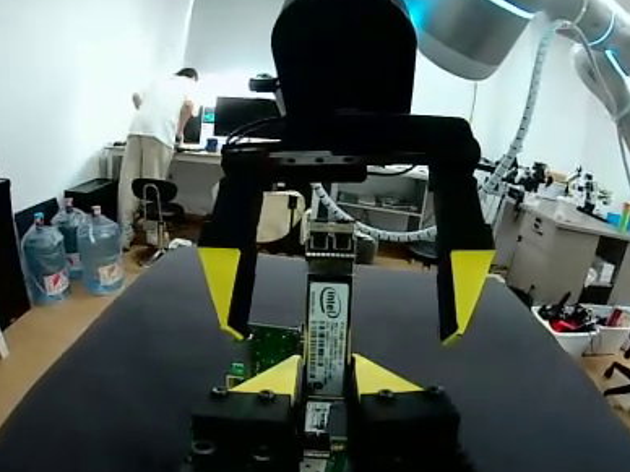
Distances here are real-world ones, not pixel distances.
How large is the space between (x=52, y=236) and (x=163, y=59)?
2.139 meters

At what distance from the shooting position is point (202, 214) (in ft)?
10.153

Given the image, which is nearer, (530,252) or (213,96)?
(530,252)

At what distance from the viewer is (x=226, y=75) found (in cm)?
277.8

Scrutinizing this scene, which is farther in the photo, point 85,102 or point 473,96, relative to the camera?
point 473,96

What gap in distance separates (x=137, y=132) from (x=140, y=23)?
132.9cm

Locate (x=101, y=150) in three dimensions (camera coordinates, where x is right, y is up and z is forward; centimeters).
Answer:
(-173.1, 68.4, 231.4)

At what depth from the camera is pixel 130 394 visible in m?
0.283

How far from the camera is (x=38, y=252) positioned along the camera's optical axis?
1.385 m

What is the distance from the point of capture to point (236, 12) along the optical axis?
2573 millimetres

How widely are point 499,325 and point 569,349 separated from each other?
1.547 meters

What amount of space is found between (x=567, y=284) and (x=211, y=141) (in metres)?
2.760

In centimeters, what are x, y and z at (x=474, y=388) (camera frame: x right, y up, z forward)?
(19.0, -18.5, 34.9)

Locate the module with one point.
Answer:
[327, 317]

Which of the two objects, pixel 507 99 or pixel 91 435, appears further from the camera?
pixel 507 99

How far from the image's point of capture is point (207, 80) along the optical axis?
110.28 inches

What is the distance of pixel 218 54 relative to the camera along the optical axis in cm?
271.4

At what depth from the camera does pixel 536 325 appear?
48.7 cm
